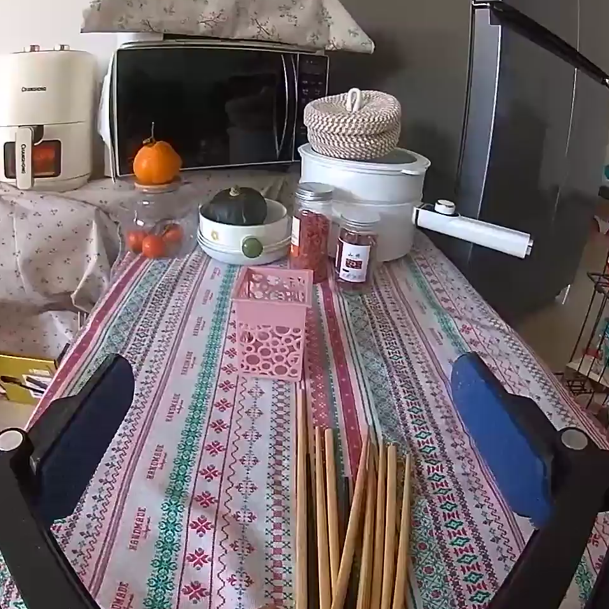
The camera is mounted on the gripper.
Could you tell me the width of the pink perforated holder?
around 2.7 inches
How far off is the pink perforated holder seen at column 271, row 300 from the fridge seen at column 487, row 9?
around 27.3 inches
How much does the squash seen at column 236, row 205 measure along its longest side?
around 4.1 inches
